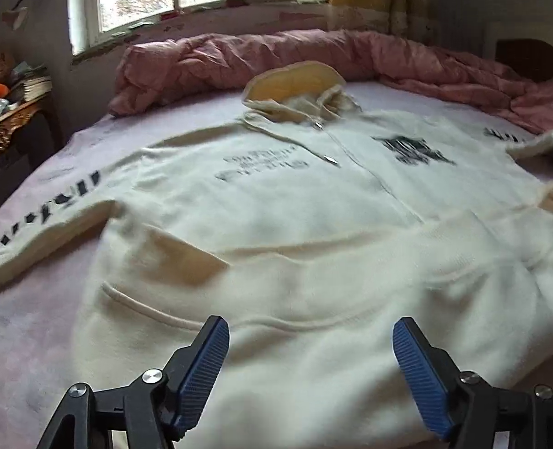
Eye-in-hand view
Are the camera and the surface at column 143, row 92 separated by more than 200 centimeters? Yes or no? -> No.
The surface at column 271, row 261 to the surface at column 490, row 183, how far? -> About 32.7 centimeters.
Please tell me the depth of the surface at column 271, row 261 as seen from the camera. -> About 20.7 centimeters.
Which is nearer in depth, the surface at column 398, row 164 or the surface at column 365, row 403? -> The surface at column 365, row 403.
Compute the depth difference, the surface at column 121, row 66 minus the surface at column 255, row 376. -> About 63.3 centimeters.
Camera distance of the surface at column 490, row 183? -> About 30.6 centimeters.
